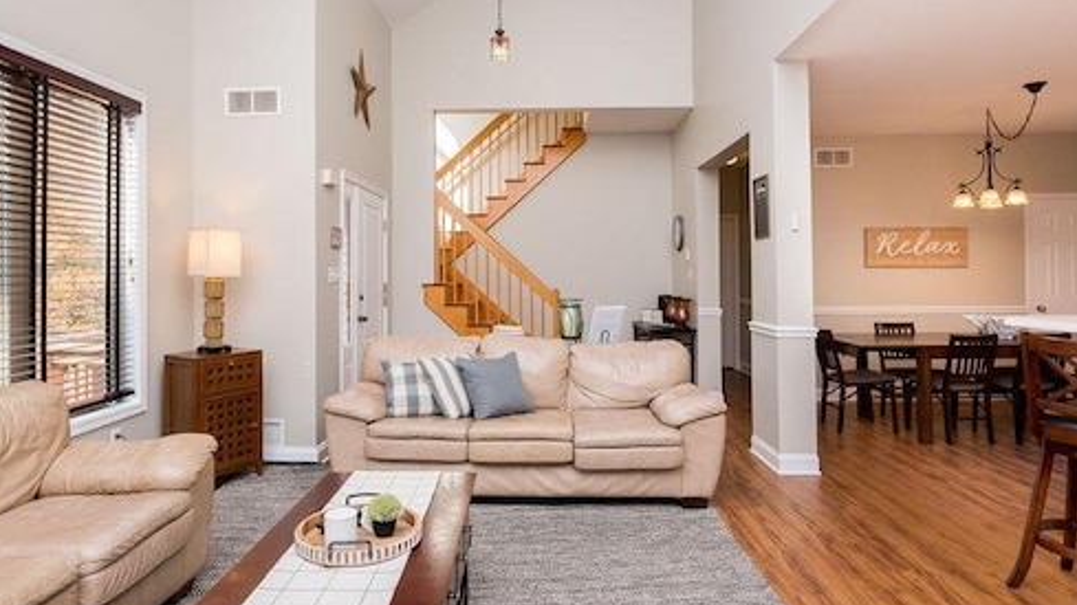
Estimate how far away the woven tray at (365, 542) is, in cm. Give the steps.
Edges: (292, 540), (421, 536)
Physical size ≈ 39.0 cm
Size in pixels = √((421 - 292)² + (540 - 536)²) = 129 px
Focal length ≈ 680 px
Depth = focal length · physical size / size in pixels = 680 · 39.0 / 129 = 205.6 cm
